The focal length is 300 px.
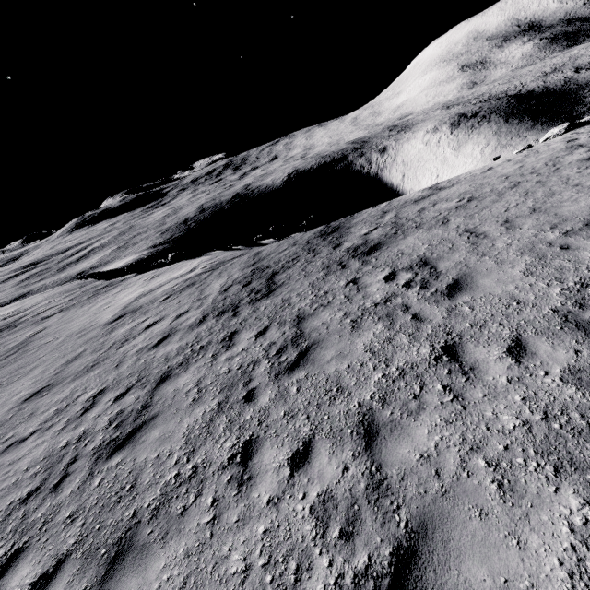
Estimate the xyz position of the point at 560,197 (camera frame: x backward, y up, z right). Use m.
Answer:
(-9.49, 3.13, 8.56)

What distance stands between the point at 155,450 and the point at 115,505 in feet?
3.31

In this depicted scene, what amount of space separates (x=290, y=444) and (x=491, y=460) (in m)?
2.88

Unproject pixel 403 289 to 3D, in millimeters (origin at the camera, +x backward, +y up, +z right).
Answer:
(-7910, 136, 2905)

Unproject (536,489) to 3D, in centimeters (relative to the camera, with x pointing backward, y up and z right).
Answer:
(-339, -224, 278)

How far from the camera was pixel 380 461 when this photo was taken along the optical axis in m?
4.25

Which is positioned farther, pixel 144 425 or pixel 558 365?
pixel 144 425

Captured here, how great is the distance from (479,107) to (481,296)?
9834 cm

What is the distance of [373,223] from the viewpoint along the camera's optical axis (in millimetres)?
13531

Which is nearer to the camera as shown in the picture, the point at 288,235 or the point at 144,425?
the point at 144,425

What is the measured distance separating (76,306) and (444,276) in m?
20.8

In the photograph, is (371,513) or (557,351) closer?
(371,513)

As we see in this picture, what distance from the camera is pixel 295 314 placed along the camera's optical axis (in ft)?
28.4

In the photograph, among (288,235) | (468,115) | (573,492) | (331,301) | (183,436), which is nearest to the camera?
(573,492)

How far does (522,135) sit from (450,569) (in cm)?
8275

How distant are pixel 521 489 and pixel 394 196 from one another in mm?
84178

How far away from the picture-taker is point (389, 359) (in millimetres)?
5887

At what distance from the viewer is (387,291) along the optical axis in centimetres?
809

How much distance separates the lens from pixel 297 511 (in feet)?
13.3

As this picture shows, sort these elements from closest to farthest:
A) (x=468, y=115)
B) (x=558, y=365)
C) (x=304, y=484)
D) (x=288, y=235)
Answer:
(x=304, y=484) → (x=558, y=365) → (x=288, y=235) → (x=468, y=115)

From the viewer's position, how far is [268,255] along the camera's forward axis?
14562 millimetres

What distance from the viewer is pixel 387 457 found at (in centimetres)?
426

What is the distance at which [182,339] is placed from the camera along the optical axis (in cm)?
970
